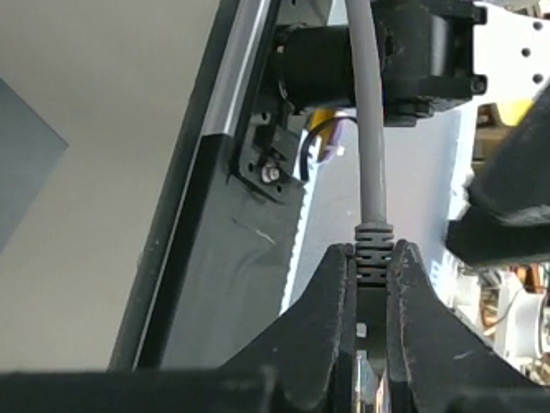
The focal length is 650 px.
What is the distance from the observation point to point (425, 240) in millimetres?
801

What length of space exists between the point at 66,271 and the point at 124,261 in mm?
39

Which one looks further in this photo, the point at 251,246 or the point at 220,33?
the point at 251,246

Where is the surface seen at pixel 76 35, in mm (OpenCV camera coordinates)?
(-99, -87, 338)

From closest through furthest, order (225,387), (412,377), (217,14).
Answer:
(225,387), (412,377), (217,14)

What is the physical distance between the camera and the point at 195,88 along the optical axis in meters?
0.42

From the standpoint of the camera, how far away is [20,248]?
1.047 ft

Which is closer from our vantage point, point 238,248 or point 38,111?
point 38,111

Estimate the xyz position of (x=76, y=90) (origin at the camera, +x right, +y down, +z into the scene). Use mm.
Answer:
(-99, -59, 340)

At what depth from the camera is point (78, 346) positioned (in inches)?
13.84

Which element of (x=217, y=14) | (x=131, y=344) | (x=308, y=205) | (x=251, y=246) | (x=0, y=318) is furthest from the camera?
(x=308, y=205)

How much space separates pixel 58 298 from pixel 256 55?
0.725ft

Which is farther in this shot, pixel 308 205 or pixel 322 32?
pixel 308 205

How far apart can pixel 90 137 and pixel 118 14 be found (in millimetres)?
71

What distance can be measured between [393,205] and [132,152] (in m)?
0.40

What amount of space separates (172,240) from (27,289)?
109mm

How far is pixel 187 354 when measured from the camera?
42.2cm

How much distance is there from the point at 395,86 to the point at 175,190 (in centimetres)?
15.2

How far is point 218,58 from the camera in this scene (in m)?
0.44

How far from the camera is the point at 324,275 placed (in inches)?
4.77

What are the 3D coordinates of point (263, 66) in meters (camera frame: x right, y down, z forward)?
(-0.008, -0.100, 0.465)

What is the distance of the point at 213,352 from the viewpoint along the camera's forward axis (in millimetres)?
444

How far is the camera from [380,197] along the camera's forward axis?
0.15 metres
